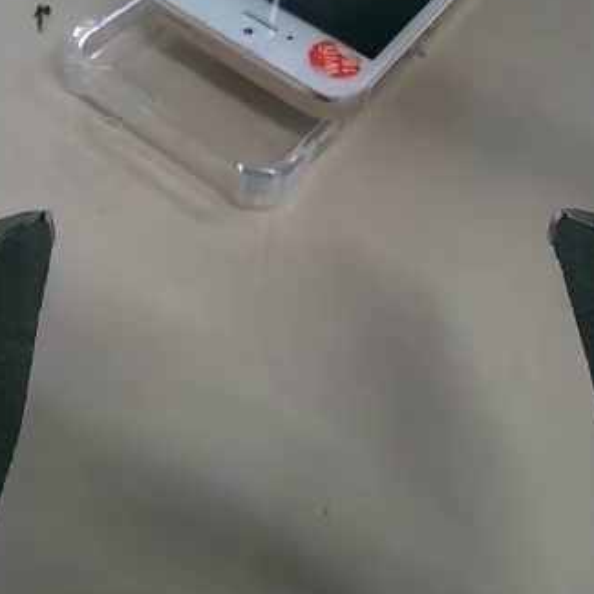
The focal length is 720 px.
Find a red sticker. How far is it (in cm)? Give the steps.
Pixel: (326, 57)
Endpoints: (310, 48), (359, 72)
Apparent size = √((359 − 310)² + (72 − 48)²) = 55 px
Physical size ≈ 1.2 cm
Depth = focal length × physical size / apparent size = 720 × 1.2 / 55 = 15.7 cm
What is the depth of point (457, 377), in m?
0.12
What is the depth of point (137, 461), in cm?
10.9
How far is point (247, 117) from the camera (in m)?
0.16
